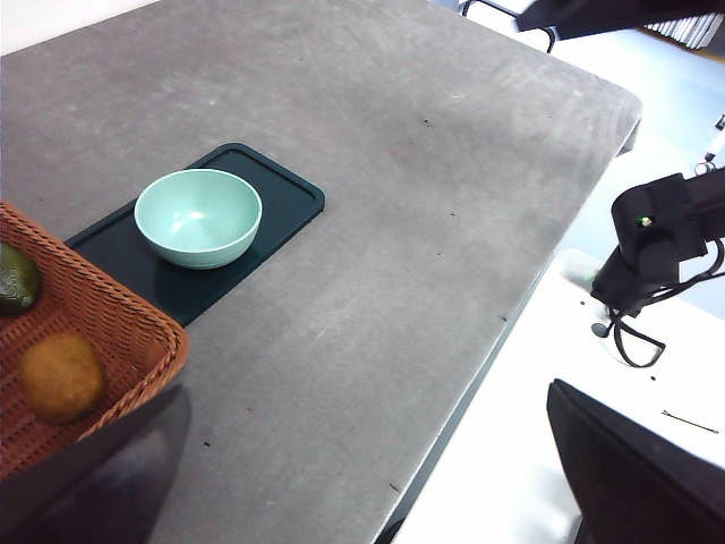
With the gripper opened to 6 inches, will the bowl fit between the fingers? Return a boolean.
True
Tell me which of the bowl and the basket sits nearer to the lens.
The basket is closer to the camera.
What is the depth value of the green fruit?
Approximately 17.4 inches.
